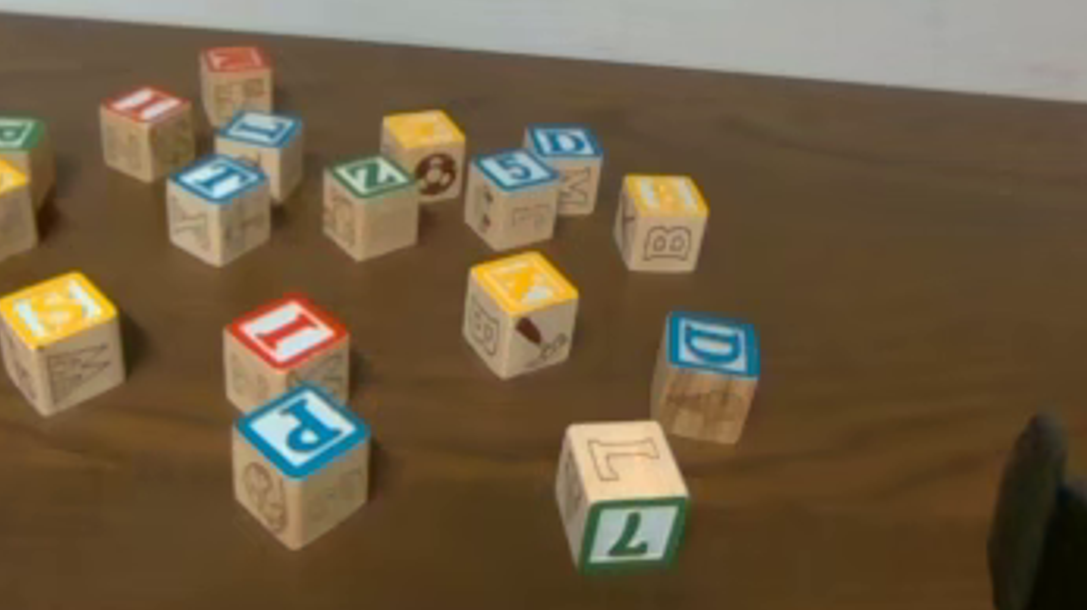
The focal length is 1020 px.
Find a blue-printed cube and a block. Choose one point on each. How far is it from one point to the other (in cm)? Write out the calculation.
Blue-printed cube: pixel (711, 353), depth ≈ 34.3 cm
Block: pixel (300, 435), depth ≈ 29.2 cm
Difference across the image ≈ 13.1 cm
Depth difference = 34.3 - 29.2 = 5.1 cm
Straight-line distance = sqrt(difference across the image^2 + depth difference^2) = sqrt(13.1^2 + 5.1^2) = 14.1 cm
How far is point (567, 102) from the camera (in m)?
0.577
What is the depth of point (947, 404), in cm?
38.4
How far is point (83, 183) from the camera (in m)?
0.454
